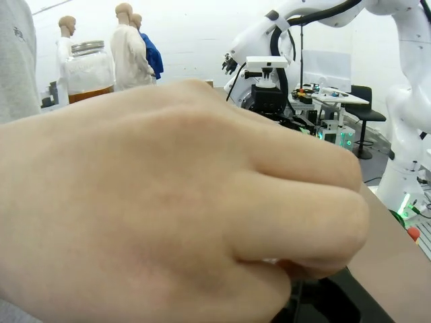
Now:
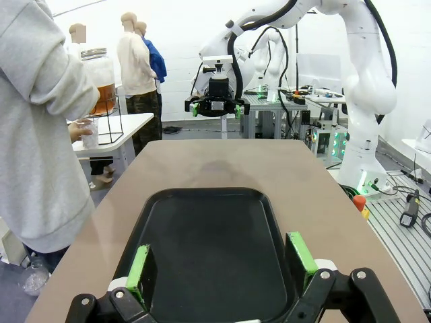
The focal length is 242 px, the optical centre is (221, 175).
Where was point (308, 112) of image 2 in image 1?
[315, 111]
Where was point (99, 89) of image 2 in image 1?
[95, 92]
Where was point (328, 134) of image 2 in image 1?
[334, 135]
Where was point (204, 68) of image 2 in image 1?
[246, 72]
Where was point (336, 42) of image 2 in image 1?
[338, 37]
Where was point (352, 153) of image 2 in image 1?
[396, 173]
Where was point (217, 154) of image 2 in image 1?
hidden
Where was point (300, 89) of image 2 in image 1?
[304, 86]
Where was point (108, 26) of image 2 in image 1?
[99, 20]
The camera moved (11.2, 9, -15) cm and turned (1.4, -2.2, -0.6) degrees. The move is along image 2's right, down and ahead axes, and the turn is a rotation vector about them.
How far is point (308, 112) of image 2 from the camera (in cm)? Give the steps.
In image 1: (315, 111)
Lens distortion: too large to triangulate
Estimated depth: about 211.7 cm
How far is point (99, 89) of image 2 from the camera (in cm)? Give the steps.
In image 1: (95, 92)
Lens distortion: too large to triangulate
Estimated depth: about 76.6 cm
